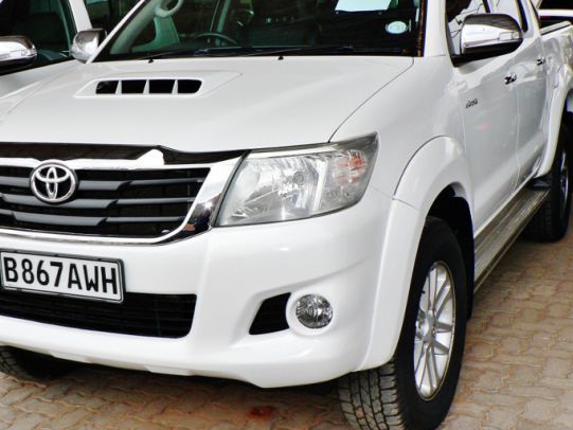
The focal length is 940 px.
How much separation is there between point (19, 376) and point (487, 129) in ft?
7.57

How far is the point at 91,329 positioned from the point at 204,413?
896 mm

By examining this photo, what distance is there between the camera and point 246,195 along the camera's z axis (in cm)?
289

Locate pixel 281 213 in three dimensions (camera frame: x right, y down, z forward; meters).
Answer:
(-0.02, -0.01, 2.89)

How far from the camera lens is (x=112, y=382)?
4174mm

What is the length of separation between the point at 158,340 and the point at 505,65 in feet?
7.89

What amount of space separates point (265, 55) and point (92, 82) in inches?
28.4

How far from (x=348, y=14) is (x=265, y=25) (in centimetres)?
39

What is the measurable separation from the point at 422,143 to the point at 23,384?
2.11 meters

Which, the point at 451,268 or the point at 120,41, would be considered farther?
the point at 120,41

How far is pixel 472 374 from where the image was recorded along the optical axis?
4178mm

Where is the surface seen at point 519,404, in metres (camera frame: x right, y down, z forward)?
(0.93, 0.76, 3.86)

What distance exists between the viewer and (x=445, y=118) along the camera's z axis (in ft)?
11.7

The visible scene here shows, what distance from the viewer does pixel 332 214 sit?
2.87 meters

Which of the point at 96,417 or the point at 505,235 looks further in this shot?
the point at 505,235

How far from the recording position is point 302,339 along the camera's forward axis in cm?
291

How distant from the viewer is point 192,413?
3851mm

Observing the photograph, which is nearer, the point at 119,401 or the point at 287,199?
the point at 287,199

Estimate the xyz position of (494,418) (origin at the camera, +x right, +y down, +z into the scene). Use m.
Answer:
(0.80, 0.79, 3.73)

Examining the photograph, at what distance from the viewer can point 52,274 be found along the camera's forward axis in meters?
3.07

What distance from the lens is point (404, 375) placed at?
3.22m

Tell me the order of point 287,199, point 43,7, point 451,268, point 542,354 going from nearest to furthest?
point 287,199 → point 451,268 → point 542,354 → point 43,7

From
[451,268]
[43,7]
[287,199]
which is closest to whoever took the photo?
[287,199]
